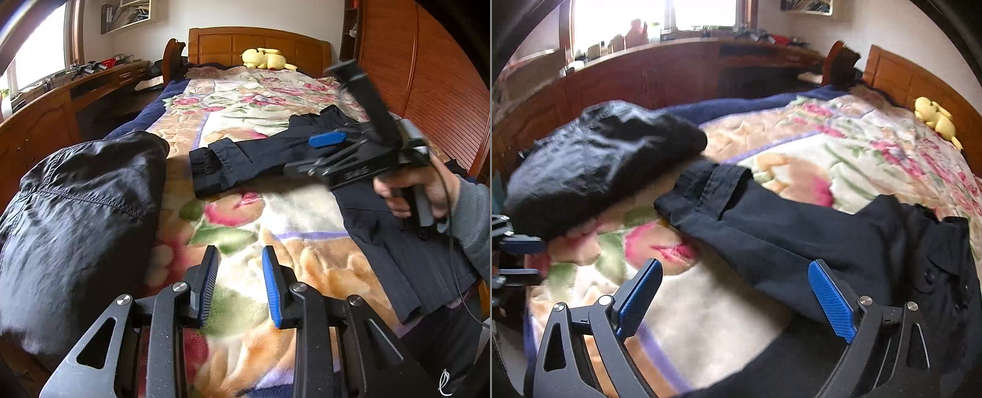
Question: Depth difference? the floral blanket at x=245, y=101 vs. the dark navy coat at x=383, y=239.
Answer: 0.452 m

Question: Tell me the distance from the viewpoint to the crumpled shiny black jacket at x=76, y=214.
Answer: 0.141 m

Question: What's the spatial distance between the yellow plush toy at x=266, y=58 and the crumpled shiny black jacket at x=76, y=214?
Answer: 1.693 m

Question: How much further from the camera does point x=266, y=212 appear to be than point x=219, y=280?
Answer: 0.076 m

